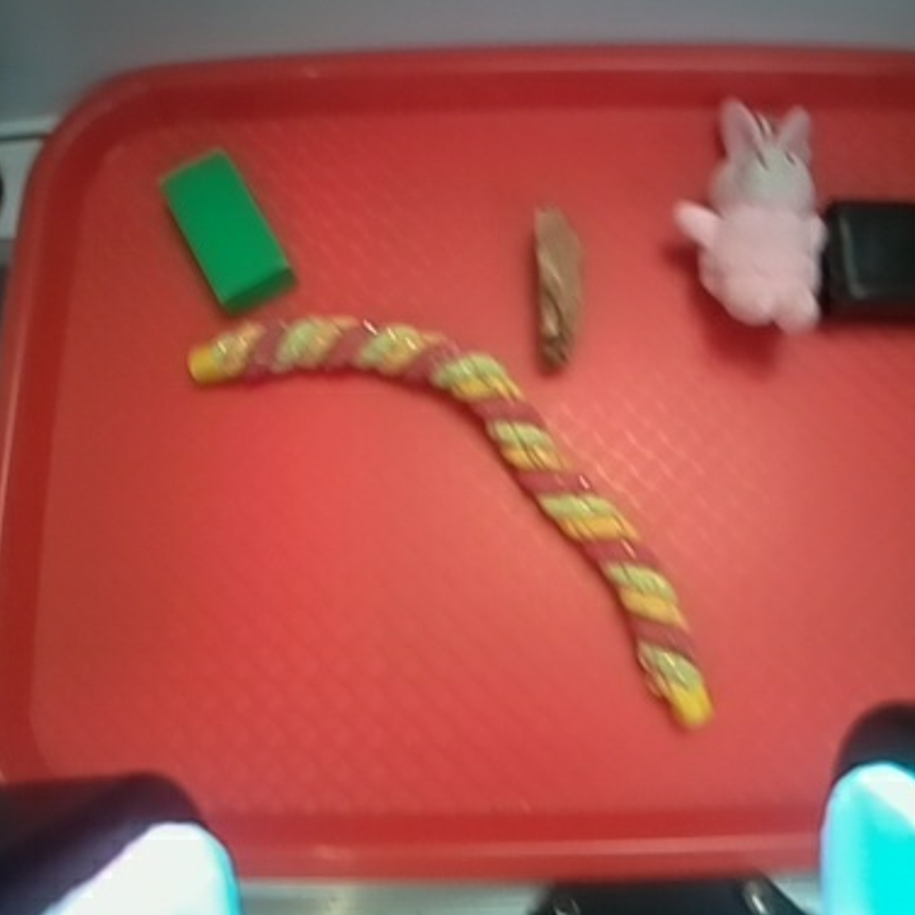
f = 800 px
Ignore everything else; how wide is the green block at (241, 258), in inches? Answer: 1 in
